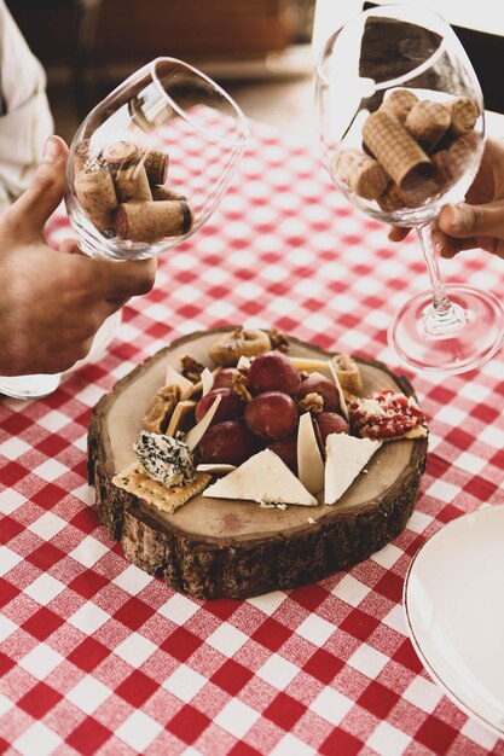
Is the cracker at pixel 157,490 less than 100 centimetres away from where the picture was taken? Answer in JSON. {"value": true}
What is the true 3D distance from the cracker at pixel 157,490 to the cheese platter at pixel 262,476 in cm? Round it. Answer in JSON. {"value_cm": 6}
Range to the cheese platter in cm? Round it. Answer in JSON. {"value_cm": 76}
